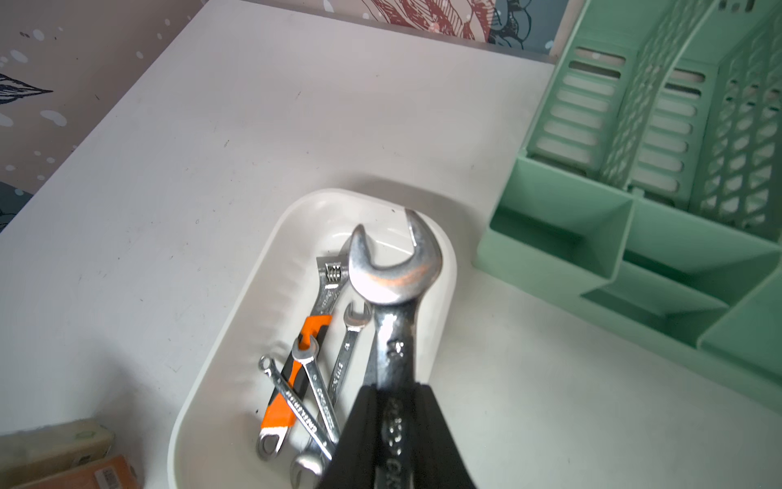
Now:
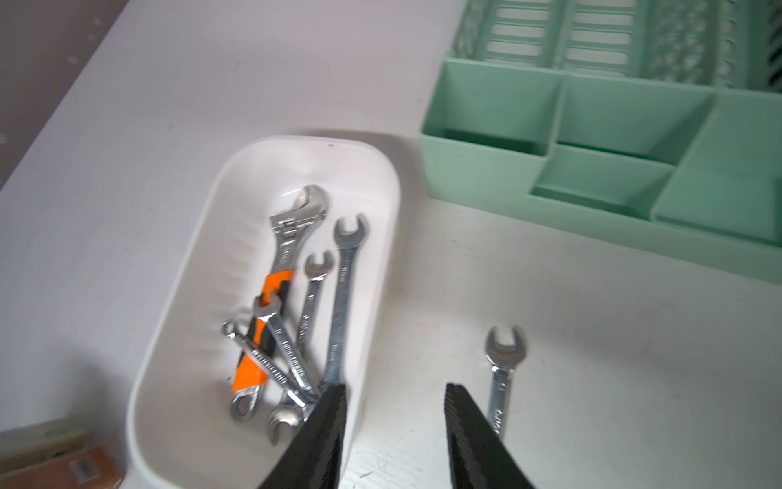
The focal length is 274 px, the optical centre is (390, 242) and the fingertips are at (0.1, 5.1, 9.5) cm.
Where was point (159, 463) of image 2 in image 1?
out of view
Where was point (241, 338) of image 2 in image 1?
[276, 376]
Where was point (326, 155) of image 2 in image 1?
[385, 215]
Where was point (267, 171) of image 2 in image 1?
[324, 216]
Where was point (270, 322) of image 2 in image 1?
[307, 367]
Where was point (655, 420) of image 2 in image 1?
out of view
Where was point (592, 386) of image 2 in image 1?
out of view
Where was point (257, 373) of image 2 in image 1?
[288, 414]
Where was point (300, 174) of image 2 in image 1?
[353, 222]
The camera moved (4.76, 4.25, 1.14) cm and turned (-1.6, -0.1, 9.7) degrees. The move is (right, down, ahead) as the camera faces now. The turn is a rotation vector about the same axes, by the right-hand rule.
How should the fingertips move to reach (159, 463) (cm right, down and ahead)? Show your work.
Match in image 1: out of view, so can't triangulate
Depth by eye ≈ 17.4 cm
Right of the camera ≈ -14.7 cm
Down from the camera ≈ 13.1 cm
Offset = (right, down, depth) − fingertips = (-14.7, 13.1, 17.4) − (0.1, 5.1, 9.5) = (-14.8, 8.0, 7.9) cm
Between the fingers? no
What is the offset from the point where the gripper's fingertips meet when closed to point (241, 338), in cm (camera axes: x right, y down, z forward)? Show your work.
Match in image 1: (276, 376)
Lens distortion: small
Without the rotation = (276, 376) rotated by (1.6, 0.1, -9.7) degrees = (301, 383)
Parallax in x = 301 − 241 = 60 px
Pixels from centre = 301 − 390 = -89 px
Depth = (focal length × move right − pixels from centre × move ahead) ÷ parallax = (274 × 4.76 − (-89) × 1.14) ÷ 60 = (1304.24 − (-101.46)) ÷ 60 = 1405.7 ÷ 60 = 23.4 cm
Right of the camera ≈ -12.8 cm
Down from the camera ≈ 7.6 cm
Offset = (right, down, depth) − fingertips = (-12.8, 7.6, 23.4) − (0.1, 5.1, 9.5) = (-12.9, 2.5, 13.9) cm
Between the fingers? no
